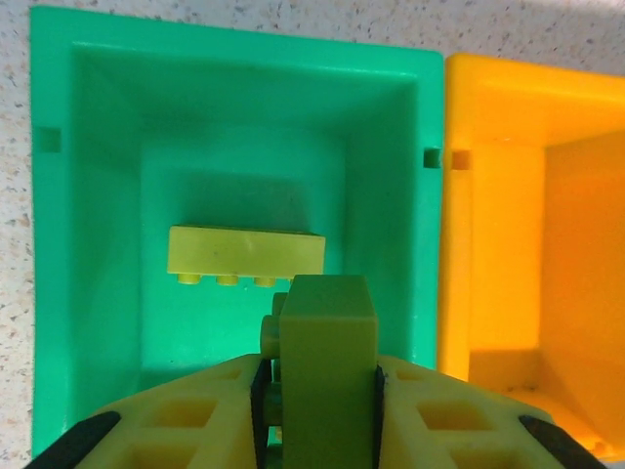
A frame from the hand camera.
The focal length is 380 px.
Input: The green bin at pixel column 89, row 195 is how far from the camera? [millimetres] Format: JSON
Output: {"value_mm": 115}
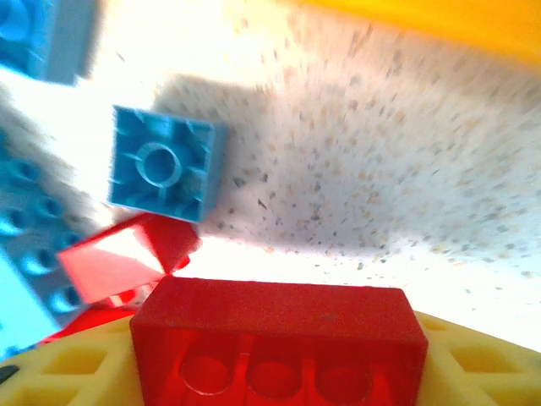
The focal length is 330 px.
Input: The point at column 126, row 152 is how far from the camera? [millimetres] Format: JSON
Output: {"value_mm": 104}
